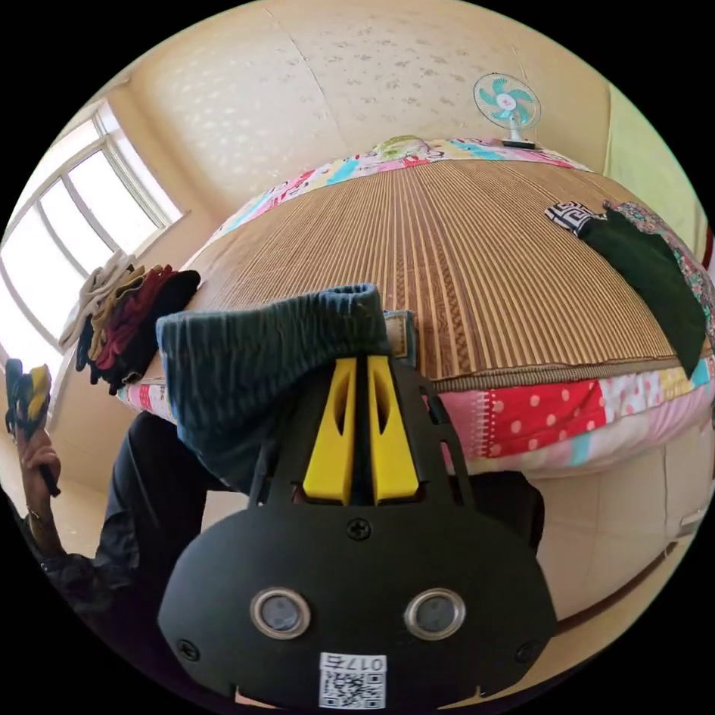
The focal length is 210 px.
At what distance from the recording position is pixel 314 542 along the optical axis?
0.128 feet

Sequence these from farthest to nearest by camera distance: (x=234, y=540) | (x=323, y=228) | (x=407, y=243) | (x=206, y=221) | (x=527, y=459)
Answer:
1. (x=206, y=221)
2. (x=323, y=228)
3. (x=407, y=243)
4. (x=527, y=459)
5. (x=234, y=540)

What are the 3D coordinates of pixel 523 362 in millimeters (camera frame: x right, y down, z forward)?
(133, 3, 139)

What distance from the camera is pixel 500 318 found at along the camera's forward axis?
6.63 inches

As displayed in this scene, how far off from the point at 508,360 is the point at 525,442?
0.215 ft

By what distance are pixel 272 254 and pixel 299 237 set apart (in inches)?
2.89

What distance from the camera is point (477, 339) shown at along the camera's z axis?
167mm

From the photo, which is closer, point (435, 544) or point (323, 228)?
point (435, 544)

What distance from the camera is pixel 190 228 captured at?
1.407 metres

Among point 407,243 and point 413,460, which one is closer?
point 413,460

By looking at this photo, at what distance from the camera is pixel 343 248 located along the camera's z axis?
0.338m

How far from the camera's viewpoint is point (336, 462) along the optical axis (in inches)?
2.59

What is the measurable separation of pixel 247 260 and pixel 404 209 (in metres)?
0.409

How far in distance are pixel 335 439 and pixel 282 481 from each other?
0.024m

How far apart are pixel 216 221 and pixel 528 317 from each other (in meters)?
2.516

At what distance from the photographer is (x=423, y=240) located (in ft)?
0.917

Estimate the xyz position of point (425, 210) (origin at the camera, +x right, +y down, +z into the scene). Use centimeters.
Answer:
(12.7, -27.9, 33.9)

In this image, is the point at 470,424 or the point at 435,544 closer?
the point at 435,544

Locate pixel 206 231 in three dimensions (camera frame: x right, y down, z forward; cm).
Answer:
(-144.9, -122.7, 154.0)

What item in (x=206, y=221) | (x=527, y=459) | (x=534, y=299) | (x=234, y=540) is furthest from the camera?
(x=206, y=221)

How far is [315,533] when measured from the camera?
0.041 m

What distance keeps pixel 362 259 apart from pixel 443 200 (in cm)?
25.6

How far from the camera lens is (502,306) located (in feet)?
0.575
